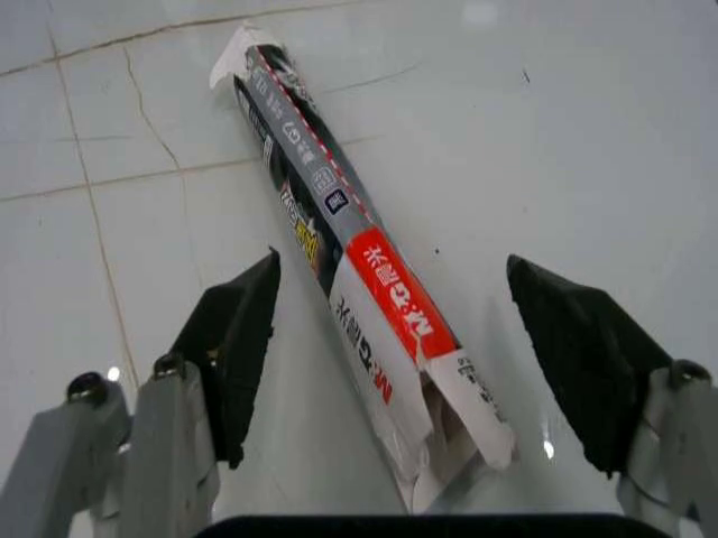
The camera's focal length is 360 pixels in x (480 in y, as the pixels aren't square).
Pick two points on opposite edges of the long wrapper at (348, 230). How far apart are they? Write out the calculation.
Actual span ≈ 18.8 cm
Edge pixels: (254, 27), (460, 471)
Span in pixels = √((460 - 254)² + (471 - 27)²) = 489 px
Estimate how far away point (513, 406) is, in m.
0.119
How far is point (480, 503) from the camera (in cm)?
10.7
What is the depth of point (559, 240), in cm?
14.7
